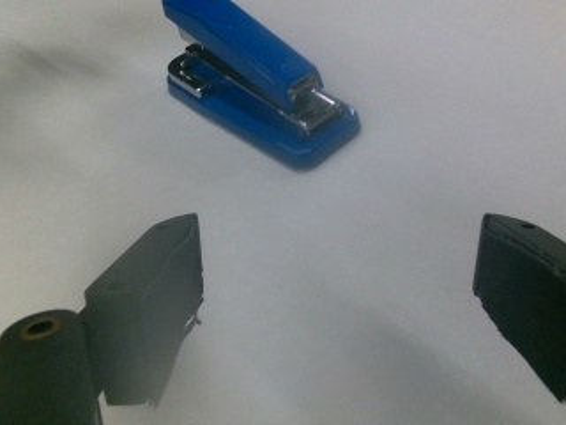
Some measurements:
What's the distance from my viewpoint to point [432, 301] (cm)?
14.3 cm
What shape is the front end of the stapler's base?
The front end of the base is rounded.
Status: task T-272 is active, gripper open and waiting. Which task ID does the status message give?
T-272
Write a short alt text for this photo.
A blue stapler lies on a pale surface beyond the two dark fingers of an open gripper.
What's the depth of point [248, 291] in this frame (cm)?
15.8 cm
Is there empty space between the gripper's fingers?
Yes, there is.
